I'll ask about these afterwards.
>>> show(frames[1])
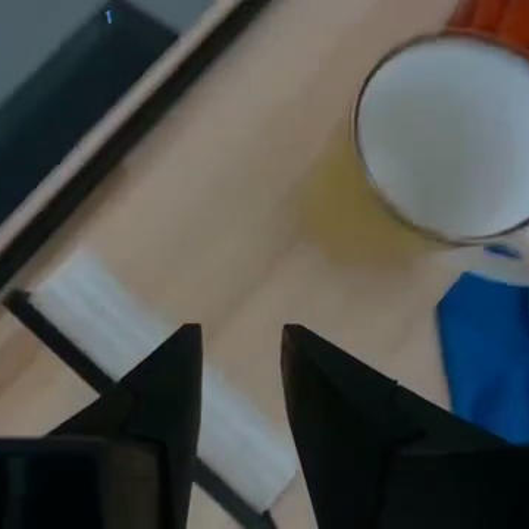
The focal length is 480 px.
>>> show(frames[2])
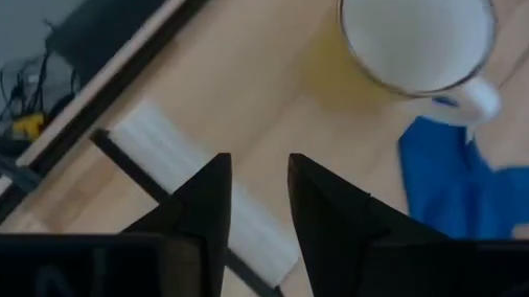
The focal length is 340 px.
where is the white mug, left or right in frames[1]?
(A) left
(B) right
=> (B)
